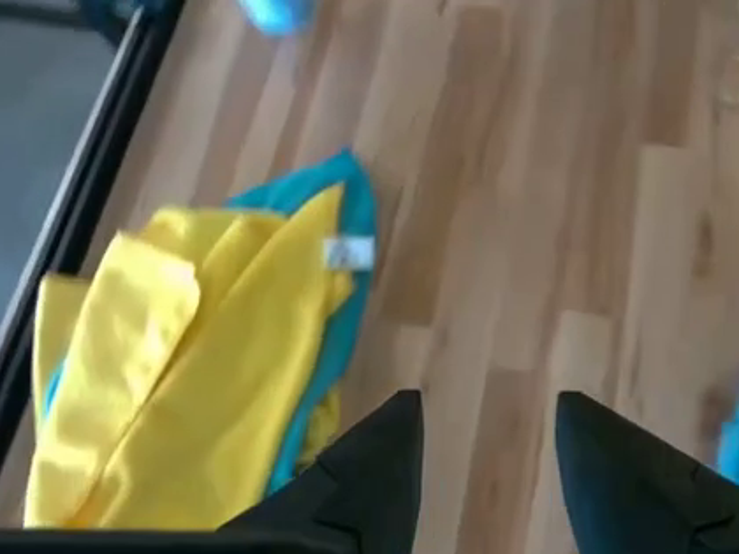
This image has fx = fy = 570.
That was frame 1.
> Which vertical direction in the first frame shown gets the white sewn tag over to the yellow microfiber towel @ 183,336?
Down
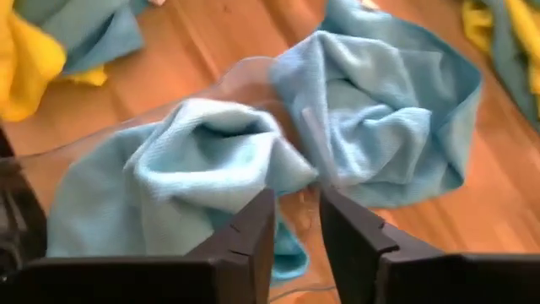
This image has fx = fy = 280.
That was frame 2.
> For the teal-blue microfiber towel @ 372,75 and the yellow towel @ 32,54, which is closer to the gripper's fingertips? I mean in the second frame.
The teal-blue microfiber towel
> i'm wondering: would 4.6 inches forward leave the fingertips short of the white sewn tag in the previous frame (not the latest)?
Yep
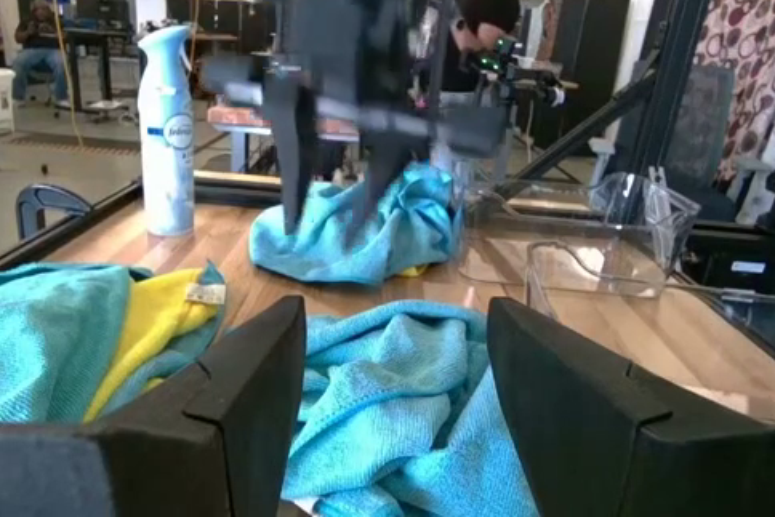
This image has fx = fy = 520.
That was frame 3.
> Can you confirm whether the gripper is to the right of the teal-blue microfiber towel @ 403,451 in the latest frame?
Nope
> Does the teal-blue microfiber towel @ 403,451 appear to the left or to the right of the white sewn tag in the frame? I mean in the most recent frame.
Right
